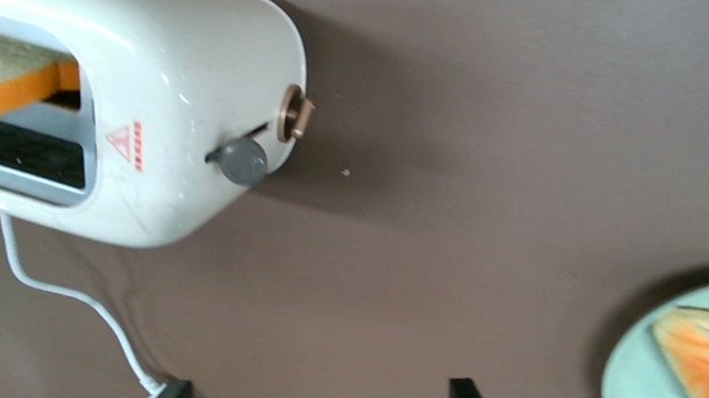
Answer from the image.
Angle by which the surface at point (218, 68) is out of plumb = 6°
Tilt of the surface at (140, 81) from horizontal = 12°
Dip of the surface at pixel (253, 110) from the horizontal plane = 89°
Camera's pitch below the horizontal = 65°
